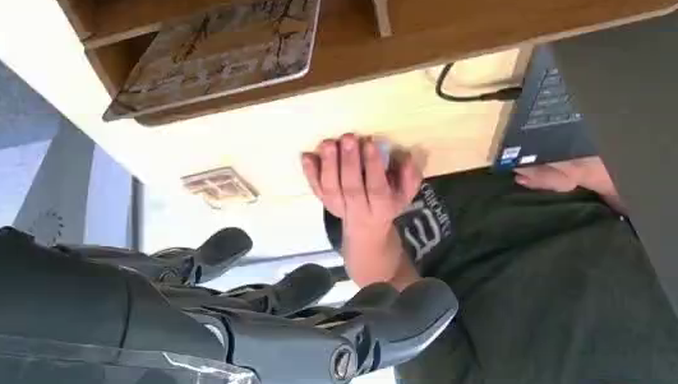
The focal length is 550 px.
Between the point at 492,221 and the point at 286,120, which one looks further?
the point at 492,221

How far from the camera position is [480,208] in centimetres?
87.3

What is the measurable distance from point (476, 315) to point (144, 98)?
0.732m

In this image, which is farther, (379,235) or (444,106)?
(379,235)

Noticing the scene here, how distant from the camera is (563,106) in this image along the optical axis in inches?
19.56

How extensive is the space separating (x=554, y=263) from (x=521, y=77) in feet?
1.374

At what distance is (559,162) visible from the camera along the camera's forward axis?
0.625 meters

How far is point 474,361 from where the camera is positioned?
0.772 metres

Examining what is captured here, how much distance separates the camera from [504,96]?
0.469 m

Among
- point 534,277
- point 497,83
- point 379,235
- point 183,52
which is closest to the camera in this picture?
point 183,52

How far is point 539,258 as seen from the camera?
808 mm

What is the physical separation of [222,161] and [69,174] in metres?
0.903

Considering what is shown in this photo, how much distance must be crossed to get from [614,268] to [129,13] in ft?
2.526

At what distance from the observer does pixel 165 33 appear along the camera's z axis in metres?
0.172

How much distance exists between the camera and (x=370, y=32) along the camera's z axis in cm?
19.1

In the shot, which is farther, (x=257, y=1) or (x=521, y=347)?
(x=521, y=347)

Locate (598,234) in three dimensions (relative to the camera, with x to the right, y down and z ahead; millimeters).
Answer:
(367, 59, 813)

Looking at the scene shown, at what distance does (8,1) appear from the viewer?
30.4cm

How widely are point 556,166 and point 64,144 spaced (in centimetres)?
113.0

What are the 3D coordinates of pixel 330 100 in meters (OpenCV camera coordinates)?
(-0.008, -0.077, 0.457)

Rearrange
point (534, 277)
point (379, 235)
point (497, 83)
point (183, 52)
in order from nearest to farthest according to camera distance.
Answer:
point (183, 52), point (497, 83), point (379, 235), point (534, 277)

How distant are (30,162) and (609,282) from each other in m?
1.925

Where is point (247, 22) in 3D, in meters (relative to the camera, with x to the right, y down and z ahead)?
(-0.028, -0.051, 0.161)
